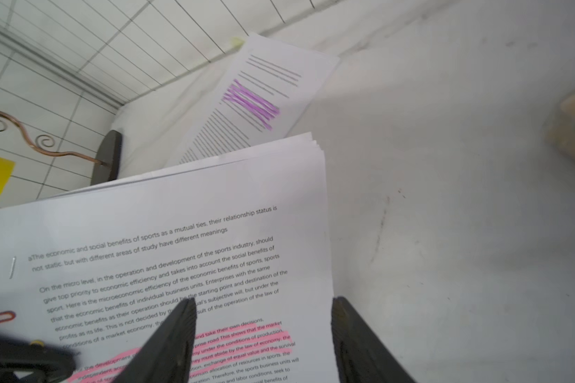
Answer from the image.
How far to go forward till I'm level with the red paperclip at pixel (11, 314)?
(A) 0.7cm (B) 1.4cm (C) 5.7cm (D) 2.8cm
D

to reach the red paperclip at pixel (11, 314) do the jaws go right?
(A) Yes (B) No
B

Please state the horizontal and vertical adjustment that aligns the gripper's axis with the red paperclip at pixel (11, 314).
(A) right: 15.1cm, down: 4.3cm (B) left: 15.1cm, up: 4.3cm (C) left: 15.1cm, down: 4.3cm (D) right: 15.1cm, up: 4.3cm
C

